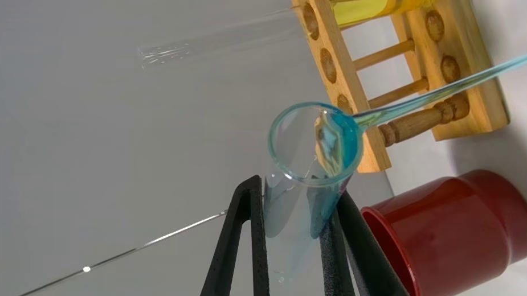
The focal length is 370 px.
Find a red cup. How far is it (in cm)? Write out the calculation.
Pixel: (455, 229)
Endpoints: (433, 181), (478, 284)
Span in the image = √((478 − 433)² + (284 − 181)²) = 112 px
Actual span ≈ 7.5 cm
Depth = focal length × actual span ÷ span in the image = 370 × 7.5 ÷ 112 = 24.8 cm
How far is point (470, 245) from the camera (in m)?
0.231
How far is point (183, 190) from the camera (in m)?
0.431
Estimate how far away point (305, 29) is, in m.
0.239
